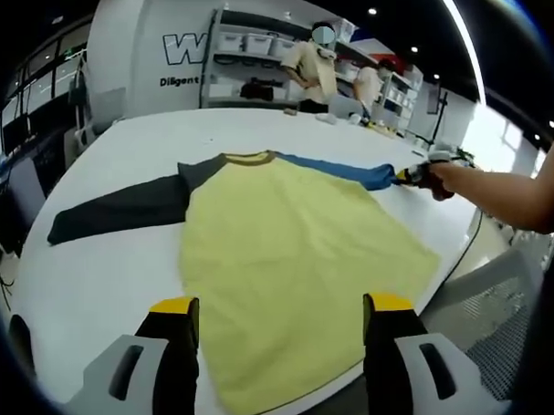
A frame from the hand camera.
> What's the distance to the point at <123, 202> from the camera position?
about 24.8 centimeters
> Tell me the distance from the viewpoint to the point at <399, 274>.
about 22.0 centimeters
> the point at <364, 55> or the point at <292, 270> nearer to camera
the point at <292, 270>
